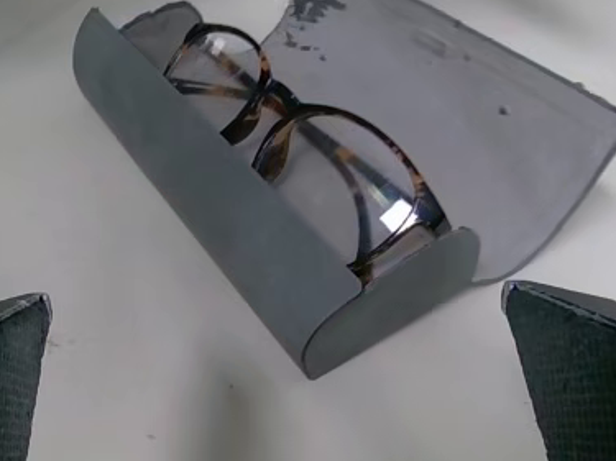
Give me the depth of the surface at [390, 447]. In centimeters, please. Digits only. 15.6
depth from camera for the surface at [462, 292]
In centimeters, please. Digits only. 19.7
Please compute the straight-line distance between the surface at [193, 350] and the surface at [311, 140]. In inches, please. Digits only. 3.1
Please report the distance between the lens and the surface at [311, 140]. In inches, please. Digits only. 8.4
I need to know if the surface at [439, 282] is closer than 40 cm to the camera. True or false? true
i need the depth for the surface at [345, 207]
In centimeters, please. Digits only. 19.6
